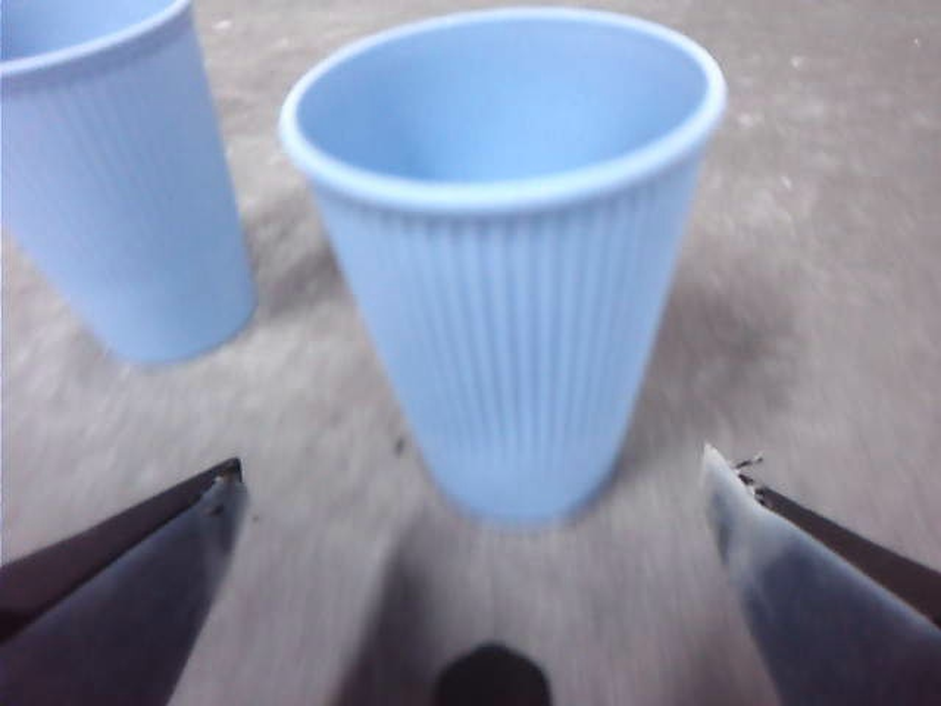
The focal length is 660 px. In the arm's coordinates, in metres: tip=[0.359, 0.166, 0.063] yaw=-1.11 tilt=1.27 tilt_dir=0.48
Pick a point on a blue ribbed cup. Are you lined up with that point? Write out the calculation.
Blue ribbed cup: pixel (497, 161)
Spot straight below the gripper: (481, 478)
Gap right in the image: about 0.005 m
Gap up in the image: about 0.080 m
Image right, in the arm's axes = (cos(yaw), sin(yaw)) = (cos(-1.11), sin(-1.11)) = (0.445, -0.896)
Image up, in the arm's axes = (-sin(yaw), cos(yaw)) = (0.896, 0.445)
Move = gap right * image right + gap up * image up = 0.005 * (0.445, -0.896) + 0.080 * (0.896, 0.445) = (0.074, 0.031) m
New position = tip + move = (0.359, 0.166) + (0.074, 0.031) = (0.433, 0.197) m
Length of the move = sqrt(0.074^2 + 0.031^2) = 0.080 m
Lined up (within 0.02 m)? 0.080 >= 0.02, so no
